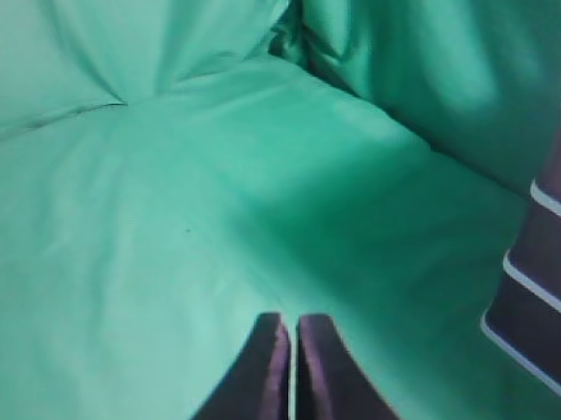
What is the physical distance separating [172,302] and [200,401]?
12.6 cm

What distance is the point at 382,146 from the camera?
0.923 m

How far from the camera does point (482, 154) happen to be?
2.836 ft

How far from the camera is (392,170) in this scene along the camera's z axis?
2.882 feet

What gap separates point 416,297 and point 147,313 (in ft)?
0.968

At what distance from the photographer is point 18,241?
764 millimetres

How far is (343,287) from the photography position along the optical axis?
0.717 metres

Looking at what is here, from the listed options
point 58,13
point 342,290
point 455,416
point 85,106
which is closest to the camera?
point 455,416

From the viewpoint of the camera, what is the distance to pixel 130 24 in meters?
0.896

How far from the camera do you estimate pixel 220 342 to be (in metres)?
0.658

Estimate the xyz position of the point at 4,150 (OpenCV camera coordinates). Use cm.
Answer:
(-38.9, -8.5, 89.7)

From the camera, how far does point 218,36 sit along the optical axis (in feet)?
3.290

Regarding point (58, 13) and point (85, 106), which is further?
point (85, 106)

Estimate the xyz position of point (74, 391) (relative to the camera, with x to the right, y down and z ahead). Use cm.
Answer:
(-19.4, 17.1, 61.6)

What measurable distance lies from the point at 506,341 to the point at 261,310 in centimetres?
25.6

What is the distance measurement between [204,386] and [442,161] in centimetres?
47.4

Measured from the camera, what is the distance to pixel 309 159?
0.897 m

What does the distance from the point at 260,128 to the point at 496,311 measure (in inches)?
17.88

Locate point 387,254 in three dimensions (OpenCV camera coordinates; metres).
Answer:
(0.129, 0.053, 0.757)

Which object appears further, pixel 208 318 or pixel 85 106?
pixel 85 106

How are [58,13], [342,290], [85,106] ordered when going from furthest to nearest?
[85,106]
[58,13]
[342,290]

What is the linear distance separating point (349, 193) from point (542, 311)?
1.022 feet

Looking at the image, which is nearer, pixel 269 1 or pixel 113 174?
pixel 113 174
